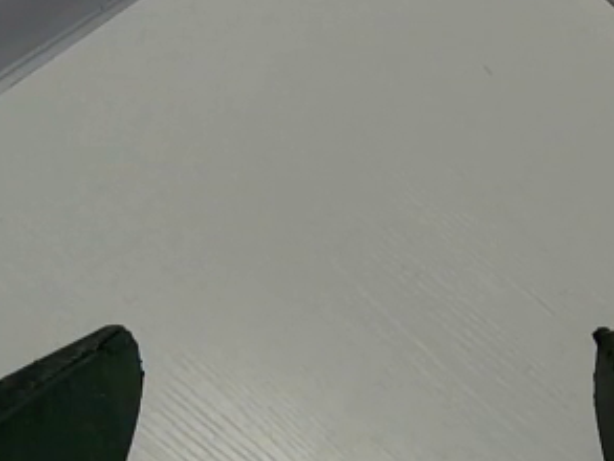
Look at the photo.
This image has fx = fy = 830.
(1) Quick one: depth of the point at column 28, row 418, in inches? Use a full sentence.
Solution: In this image, the depth of the point at column 28, row 418 is roughly 4.3 in.
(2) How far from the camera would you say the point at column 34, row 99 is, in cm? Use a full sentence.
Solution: Seen from the camera, the point at column 34, row 99 lies at a depth of 43.9 cm.
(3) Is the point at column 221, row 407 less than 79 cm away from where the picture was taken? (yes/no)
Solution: yes
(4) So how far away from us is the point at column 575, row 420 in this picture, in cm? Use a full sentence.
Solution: Along the camera's viewing axis, the point at column 575, row 420 is 43.4 cm out.
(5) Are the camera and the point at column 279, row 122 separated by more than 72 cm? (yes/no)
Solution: no
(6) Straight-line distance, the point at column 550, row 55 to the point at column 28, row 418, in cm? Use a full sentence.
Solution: A straight line from the point at column 550, row 55 to the point at column 28, row 418 would be 49.7 cm long.
